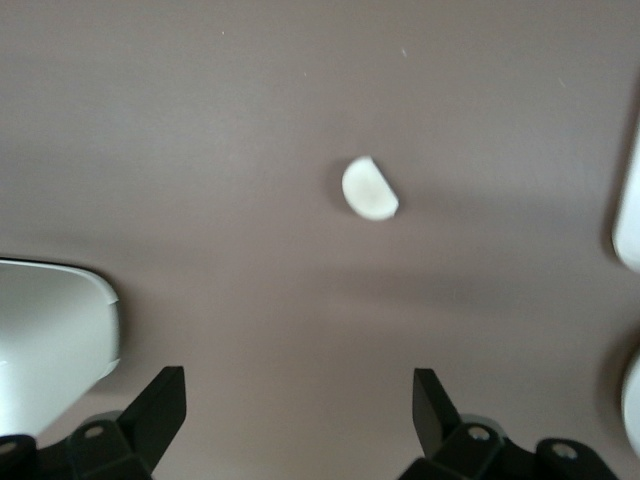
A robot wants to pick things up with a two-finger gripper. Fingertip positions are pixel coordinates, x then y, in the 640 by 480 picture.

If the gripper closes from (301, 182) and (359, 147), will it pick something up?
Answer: No

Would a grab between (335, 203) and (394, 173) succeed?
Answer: Yes

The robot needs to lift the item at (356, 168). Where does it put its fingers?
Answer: [[340, 206], [391, 174]]

